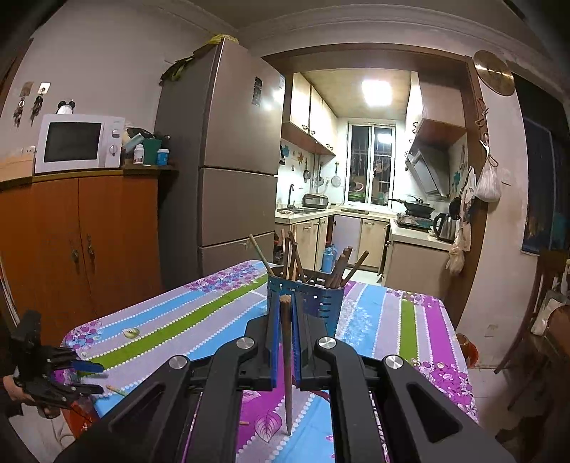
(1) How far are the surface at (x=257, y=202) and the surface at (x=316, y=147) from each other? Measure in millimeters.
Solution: 2061 mm
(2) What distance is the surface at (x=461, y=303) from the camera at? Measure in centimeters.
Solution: 102.6 cm
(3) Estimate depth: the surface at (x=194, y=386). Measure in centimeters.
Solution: 6.4 cm
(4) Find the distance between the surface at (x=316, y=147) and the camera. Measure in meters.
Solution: 2.824 m
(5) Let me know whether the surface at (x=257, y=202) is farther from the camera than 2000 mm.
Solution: No
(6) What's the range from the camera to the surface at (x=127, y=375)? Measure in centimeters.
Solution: 24.9 cm
